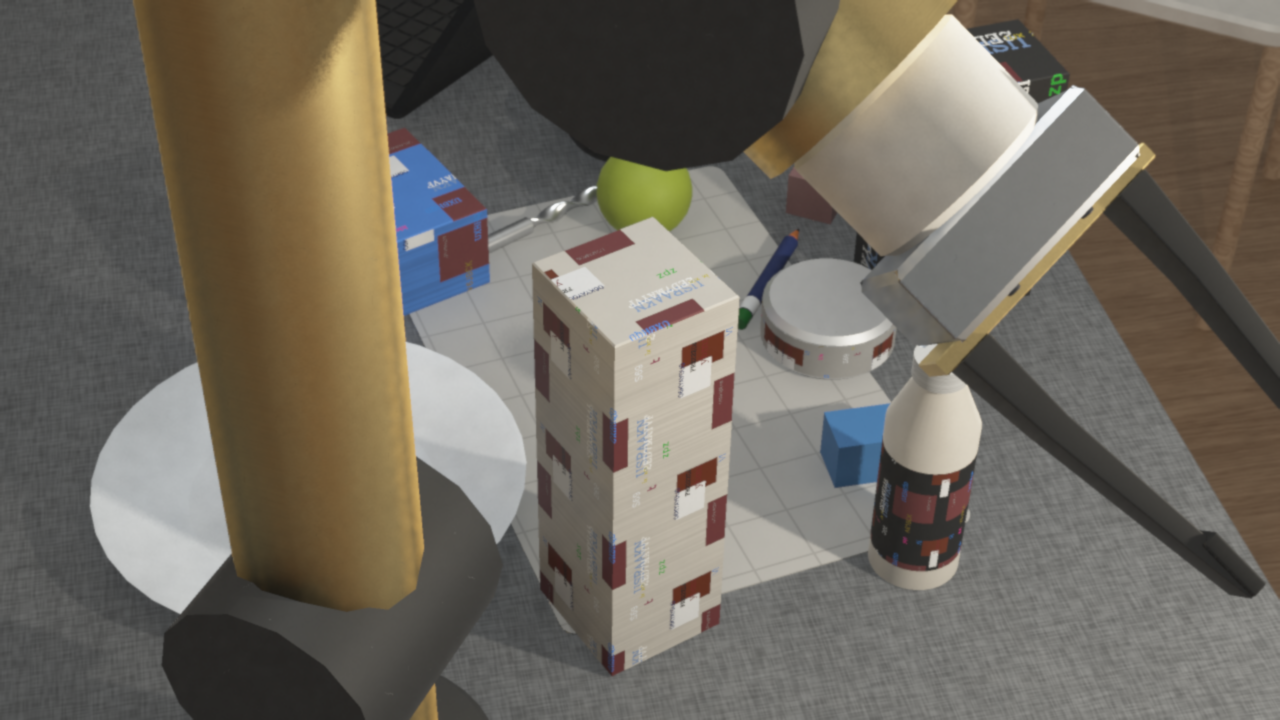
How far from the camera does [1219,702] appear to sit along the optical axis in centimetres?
106.4

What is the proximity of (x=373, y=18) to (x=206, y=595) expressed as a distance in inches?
11.10

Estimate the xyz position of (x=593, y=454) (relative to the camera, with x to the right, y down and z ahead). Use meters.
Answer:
(-0.023, 0.046, 0.984)

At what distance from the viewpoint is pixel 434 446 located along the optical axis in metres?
1.194

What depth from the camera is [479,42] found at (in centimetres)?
145.6

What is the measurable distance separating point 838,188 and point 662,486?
1.304 ft

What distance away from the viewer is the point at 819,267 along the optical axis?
4.199ft

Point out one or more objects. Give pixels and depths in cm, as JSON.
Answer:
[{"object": "can", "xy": [824, 321], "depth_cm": 124.0}]

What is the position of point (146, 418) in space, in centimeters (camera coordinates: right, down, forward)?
(-29.0, 3.4, 119.0)

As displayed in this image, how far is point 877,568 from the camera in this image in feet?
3.695

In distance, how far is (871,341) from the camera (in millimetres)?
1235

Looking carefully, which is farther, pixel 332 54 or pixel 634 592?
pixel 634 592

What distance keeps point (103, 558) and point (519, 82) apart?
0.604 meters

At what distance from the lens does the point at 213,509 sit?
1.154 m

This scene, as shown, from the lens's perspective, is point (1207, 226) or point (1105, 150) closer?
point (1105, 150)

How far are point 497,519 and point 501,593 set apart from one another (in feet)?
0.141

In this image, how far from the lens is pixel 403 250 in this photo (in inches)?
49.55
